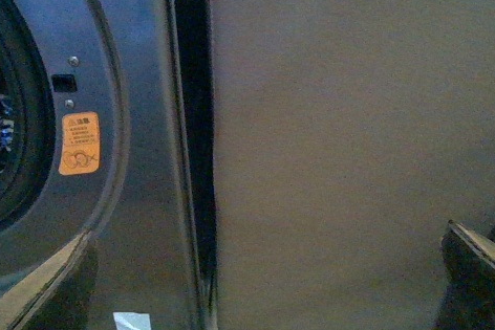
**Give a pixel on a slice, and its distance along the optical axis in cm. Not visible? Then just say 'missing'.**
missing

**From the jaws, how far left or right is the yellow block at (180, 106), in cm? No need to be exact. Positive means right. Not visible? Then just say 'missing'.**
missing

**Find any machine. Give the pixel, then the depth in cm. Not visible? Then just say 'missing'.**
(127, 42), 31 centimeters

